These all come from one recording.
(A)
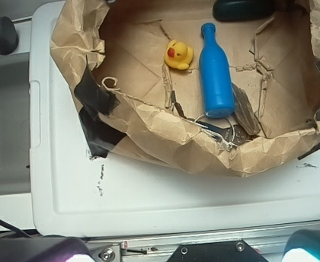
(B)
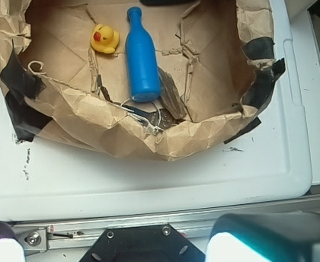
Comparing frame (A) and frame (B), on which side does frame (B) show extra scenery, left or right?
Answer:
right
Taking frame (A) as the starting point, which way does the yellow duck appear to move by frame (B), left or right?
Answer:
left
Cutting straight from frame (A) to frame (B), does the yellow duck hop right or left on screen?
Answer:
left
